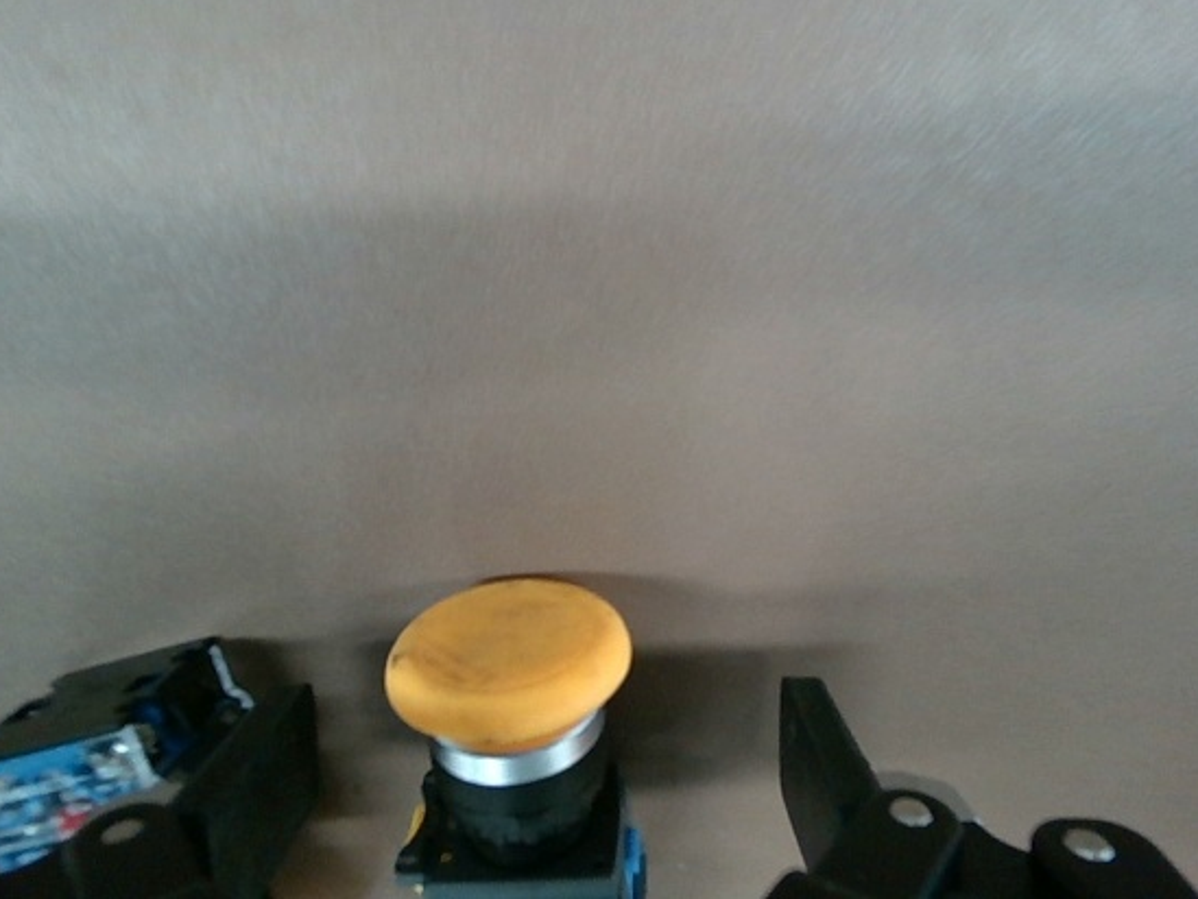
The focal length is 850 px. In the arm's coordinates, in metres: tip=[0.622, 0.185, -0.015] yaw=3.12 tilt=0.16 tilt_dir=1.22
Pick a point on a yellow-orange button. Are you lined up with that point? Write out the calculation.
Yellow-orange button: at (509, 664)
Where the gripper would land: (551, 704)
Error right in the image ~ -0.002 m
Error up in the image ~ 0.028 m
Image right, in the arm's axes = (cos(yaw), sin(yaw)) = (cos(3.12), sin(3.12)) = (-1.000, 0.022)
Image up, in the arm's axes = (-sin(yaw), cos(yaw)) = (-0.022, -1.000)
Move = error right * image right + error up * image up = -0.002 * (-1.000, 0.022) + 0.028 * (-0.022, -1.000) = (0.001, -0.028) m
Goal = tip + move = (0.622, 0.185) + (0.001, -0.028) = (0.623, 0.157) m
Length of the move = sqrt(0.001**2 + (-0.028)**2) = 0.028 m
Lined up (within 0.02 m)? 0.028 >= 0.02, so no
